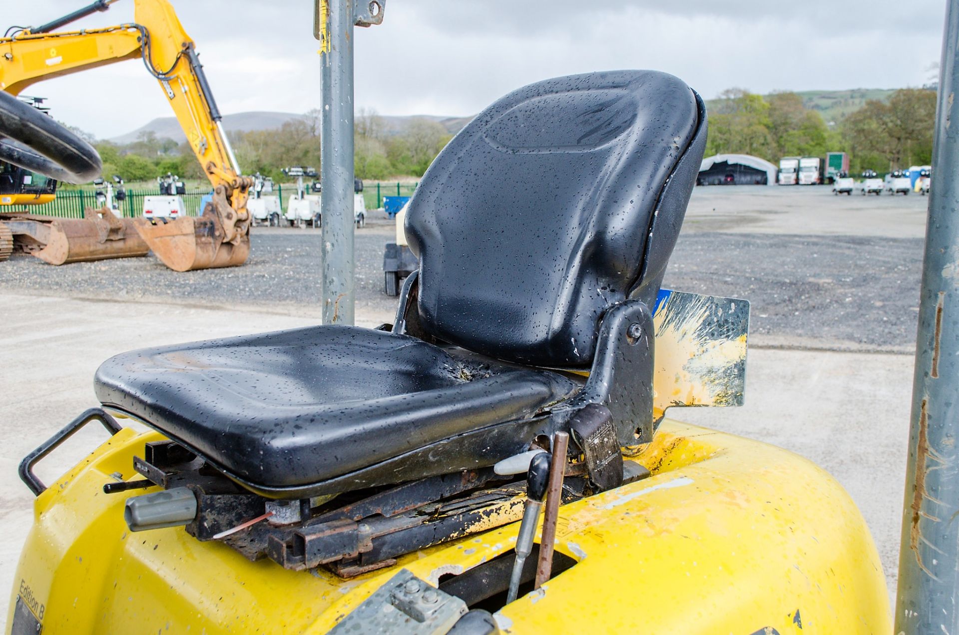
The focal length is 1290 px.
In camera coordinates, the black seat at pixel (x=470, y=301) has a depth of 1.5m.
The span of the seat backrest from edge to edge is 0.4m.
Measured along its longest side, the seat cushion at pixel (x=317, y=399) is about 0.5m.
